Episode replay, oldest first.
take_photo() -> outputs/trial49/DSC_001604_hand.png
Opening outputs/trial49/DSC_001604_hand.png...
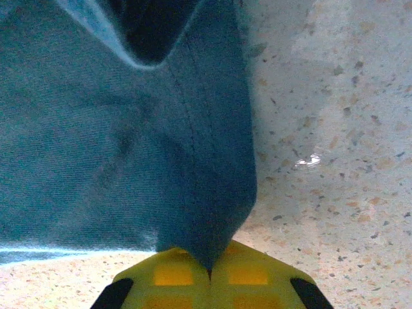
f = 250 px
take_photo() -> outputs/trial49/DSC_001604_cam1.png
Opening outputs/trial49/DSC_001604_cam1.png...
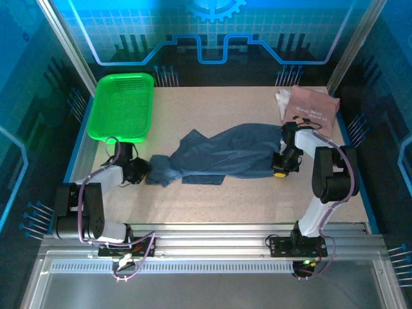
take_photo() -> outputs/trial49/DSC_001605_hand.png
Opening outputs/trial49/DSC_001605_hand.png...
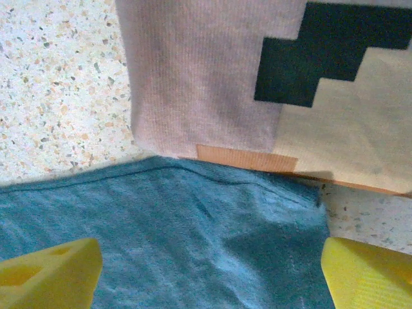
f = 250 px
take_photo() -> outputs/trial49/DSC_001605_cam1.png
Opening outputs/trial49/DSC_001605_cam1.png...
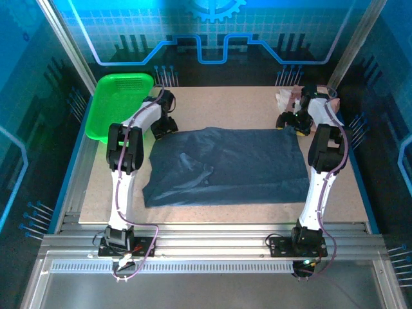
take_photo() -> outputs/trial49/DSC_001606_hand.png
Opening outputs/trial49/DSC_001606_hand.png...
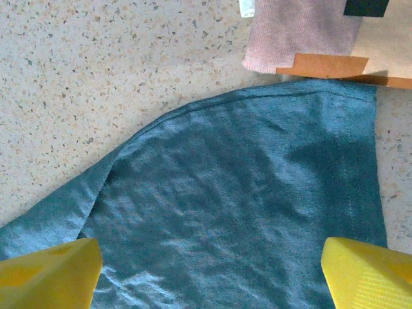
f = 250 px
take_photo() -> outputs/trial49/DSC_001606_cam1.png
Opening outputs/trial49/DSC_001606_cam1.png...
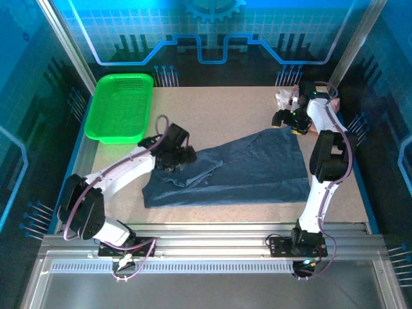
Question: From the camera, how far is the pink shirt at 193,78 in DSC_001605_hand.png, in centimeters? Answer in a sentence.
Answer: From where the picture was taken, the pink shirt at 193,78 in DSC_001605_hand.png is about 5.7cm away.

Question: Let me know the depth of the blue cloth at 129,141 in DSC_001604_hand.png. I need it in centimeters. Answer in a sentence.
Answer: Along the camera's viewing axis, the blue cloth at 129,141 in DSC_001604_hand.png is 7.4cm out.

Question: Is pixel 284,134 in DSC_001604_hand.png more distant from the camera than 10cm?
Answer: No

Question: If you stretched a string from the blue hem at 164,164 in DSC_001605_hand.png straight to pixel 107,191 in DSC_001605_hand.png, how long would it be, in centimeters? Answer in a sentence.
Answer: The direct distance between the blue hem at 164,164 in DSC_001605_hand.png and pixel 107,191 in DSC_001605_hand.png works out to 3.7cm.

